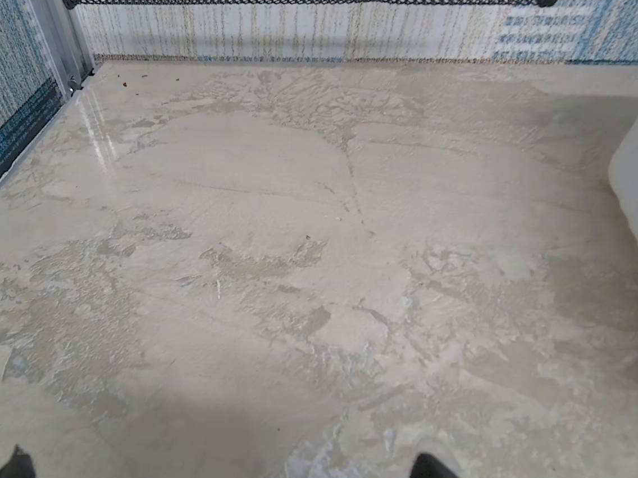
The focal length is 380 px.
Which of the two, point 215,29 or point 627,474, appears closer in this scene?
point 627,474

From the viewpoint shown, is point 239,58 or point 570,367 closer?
point 570,367

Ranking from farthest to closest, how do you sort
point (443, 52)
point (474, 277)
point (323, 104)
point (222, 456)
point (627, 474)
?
point (443, 52), point (323, 104), point (474, 277), point (627, 474), point (222, 456)

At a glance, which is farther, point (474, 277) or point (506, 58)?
point (506, 58)

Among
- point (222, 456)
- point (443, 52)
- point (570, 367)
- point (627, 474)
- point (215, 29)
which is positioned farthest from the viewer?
point (443, 52)

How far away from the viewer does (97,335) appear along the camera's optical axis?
17.5cm

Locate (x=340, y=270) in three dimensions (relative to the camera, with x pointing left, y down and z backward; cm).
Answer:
(-0.9, 1.7, -22.2)

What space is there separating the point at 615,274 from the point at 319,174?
0.540ft

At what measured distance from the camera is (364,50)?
411 millimetres

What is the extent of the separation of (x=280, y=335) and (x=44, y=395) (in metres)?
0.118

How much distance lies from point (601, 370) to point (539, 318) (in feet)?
0.093

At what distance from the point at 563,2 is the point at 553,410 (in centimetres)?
35.0

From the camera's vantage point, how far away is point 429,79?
373mm

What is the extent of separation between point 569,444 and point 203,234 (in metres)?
0.193

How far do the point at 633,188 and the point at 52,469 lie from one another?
12.61 inches

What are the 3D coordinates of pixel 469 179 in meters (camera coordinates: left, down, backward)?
(-0.093, -0.036, -0.284)

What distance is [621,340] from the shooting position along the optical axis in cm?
21.4

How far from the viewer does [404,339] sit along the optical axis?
7.83 inches

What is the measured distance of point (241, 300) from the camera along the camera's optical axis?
0.201 m

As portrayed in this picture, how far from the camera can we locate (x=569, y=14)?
0.405 meters

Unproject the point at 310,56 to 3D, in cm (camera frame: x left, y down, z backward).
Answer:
(1.3, -17.6, -40.7)

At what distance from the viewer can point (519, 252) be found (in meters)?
0.245

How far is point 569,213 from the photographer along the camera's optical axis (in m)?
0.268
